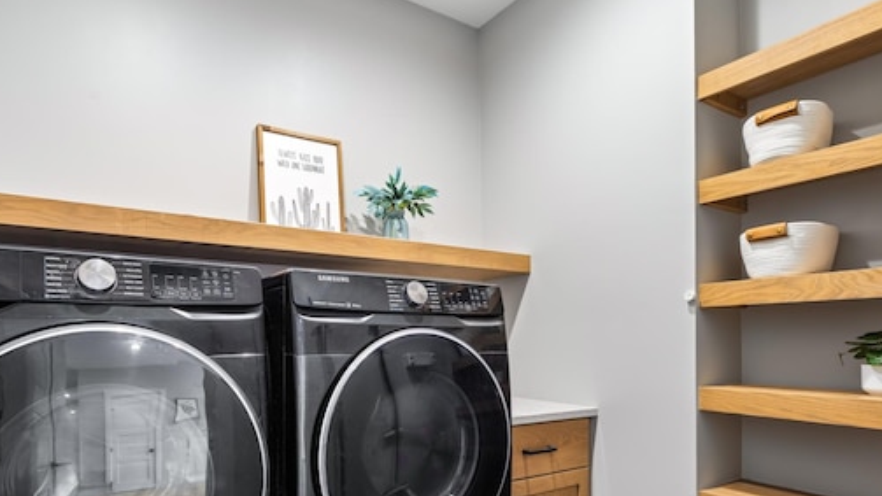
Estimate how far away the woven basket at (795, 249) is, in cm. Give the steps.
Opposite edges: (739, 250), (838, 243)
True span ≈ 27.3 cm
Span in pixels = √((838 − 739)² + (250 − 243)²) = 99 px
Focal length ≈ 520 px
Distance from the camera = focal length × true span ÷ span in pixels = 520 × 27.3 ÷ 99 = 143.4 cm
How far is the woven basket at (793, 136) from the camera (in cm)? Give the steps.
Opposite edges: (742, 140), (833, 117)
True span ≈ 26.1 cm
Span in pixels = √((833 − 742)² + (140 − 117)²) = 94 px
Distance from the camera = focal length × true span ÷ span in pixels = 520 × 26.1 ÷ 94 = 144.4 cm
